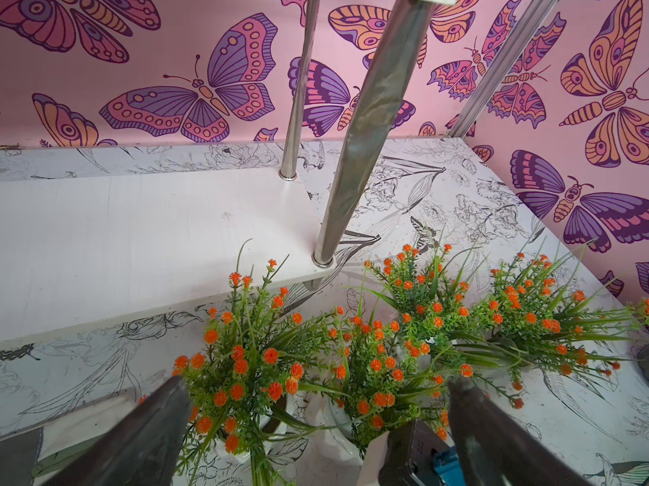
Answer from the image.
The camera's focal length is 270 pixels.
Give the depth of point x=484, y=270 relative to the camera. Tell me briefly. -> Point x=484, y=270 sits 52.9cm from the camera.
Give the depth of point x=348, y=258 relative to the camera. Tell me briefly. -> Point x=348, y=258 sits 46.7cm from the camera.
Give the depth of point x=326, y=280 relative to the camera. Tell me briefly. -> Point x=326, y=280 sits 43.0cm from the camera.
Give the depth of point x=435, y=184 relative to the camera. Tell me briefly. -> Point x=435, y=184 sits 66.1cm from the camera.
Give the depth of point x=262, y=305 relative to the camera. Tell me briefly. -> Point x=262, y=305 sits 20.8cm from the camera.
Give the depth of point x=219, y=361 relative to the camera. Tell me briefly. -> Point x=219, y=361 sits 18.4cm from the camera.
How far does point x=577, y=192 lie from the point of view of this shot? Tell me briefly. -> In camera coordinates, point x=577, y=192 has a depth of 63.0cm.
